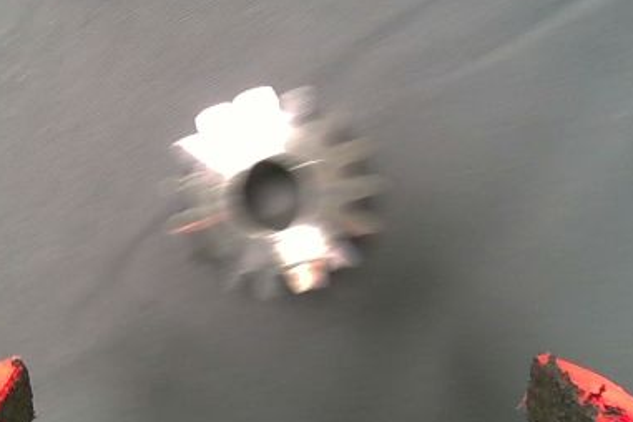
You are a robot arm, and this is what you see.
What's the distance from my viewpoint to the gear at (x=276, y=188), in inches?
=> 6.0 inches
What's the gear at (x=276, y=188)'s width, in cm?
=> 5.0 centimetres
